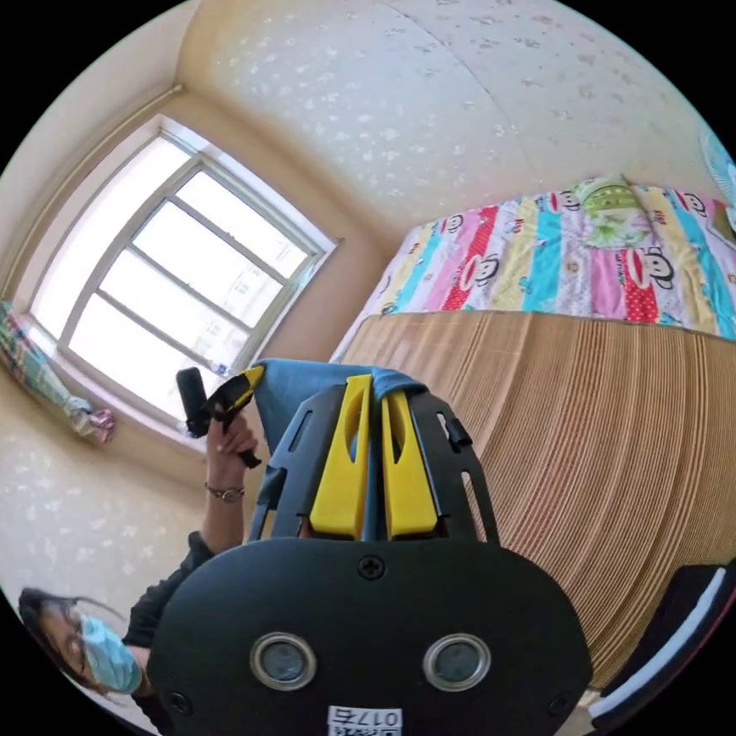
Question: Which object has the greater depth, point 508,410 or point 457,387?
Answer: point 457,387

Question: Report the depth value at point 553,294. Round it.
Answer: roughly 54 centimeters

Question: How far does point 384,600 sit from point 189,322? Round it.
Answer: roughly 174 centimeters

Question: checking depth order, point 536,312 or point 384,600 nearer the camera?
Answer: point 384,600

Question: Estimate the camera's range to point 189,322. Round it.
Answer: roughly 129 centimeters

Question: From the camera, how far is point 191,228? Round it.
Answer: roughly 122 centimeters

Question: Point 553,294 to point 457,387, how far? Round it.
Answer: roughly 39 centimeters

